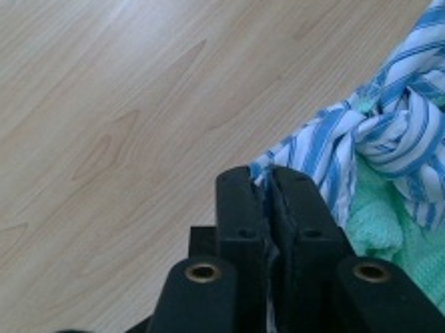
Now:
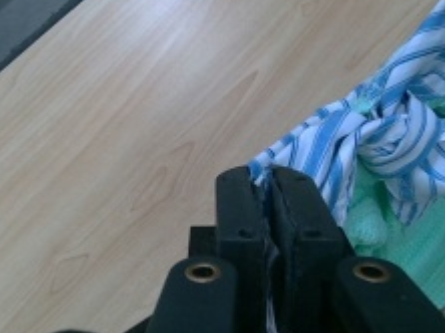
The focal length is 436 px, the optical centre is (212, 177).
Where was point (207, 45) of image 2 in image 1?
[156, 12]
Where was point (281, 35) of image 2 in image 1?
[232, 3]
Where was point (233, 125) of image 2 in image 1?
[180, 93]
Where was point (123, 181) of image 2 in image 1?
[65, 150]
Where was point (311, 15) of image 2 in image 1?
out of view
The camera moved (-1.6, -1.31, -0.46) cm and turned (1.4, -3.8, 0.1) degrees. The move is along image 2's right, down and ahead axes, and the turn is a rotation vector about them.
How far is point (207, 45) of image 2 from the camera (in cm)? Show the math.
Same point in image 1: (156, 12)
Lens distortion: small
Corrected for the turn = (156, 12) rotated by (-1.4, 3.8, -0.1) degrees = (185, 25)
Disparity in x = 185 - 207 = -22 px
Pixels from centre = 185 - 212 = -27 px
Depth = (focal length · move right - pixels from centre · move ahead) / disparity = (436 · (-1.6) - (-27) · (-0.46)) / (-22) = (-697.6 - 12.42) / (-22) = -710.02 / (-22) = 32.3 cm
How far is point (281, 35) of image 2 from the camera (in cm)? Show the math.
Same point in image 1: (232, 3)
Lens distortion: small
Corrected for the turn = (232, 3) rotated by (-1.4, 3.8, -0.1) degrees = (260, 14)
Disparity in x = 260 - 281 = -21 px
Pixels from centre = 260 - 212 = 48 px
Depth = (focal length · move right - pixels from centre · move ahead) / disparity = (436 · (-1.6) - 48 · (-0.46)) / (-21) = (-697.6 - (-22.08)) / (-21) = -675.52 / (-21) = 32.2 cm
